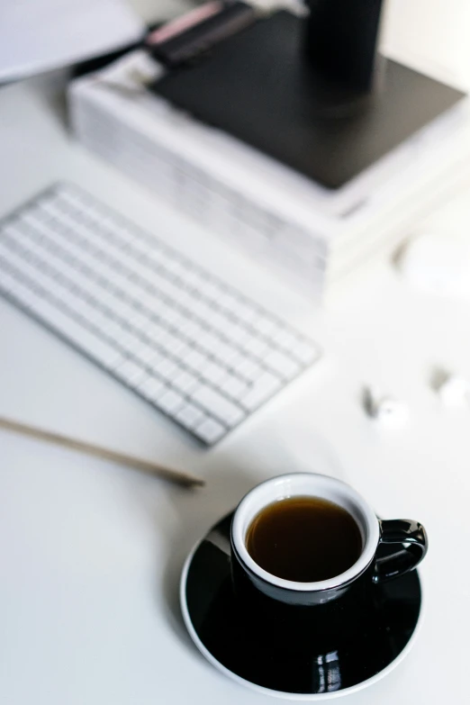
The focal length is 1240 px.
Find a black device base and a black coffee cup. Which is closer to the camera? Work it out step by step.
Black device base: at (302, 103), depth ≈ 95.3 cm
Black coffee cup: at (335, 584), depth ≈ 63.8 cm
Compare the depths: 63.8 < 95.3
Answer: black coffee cup
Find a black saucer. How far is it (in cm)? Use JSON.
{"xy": [291, 657], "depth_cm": 67.0}
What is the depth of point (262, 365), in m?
0.841
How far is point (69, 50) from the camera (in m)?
1.049
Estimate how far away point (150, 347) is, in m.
0.856
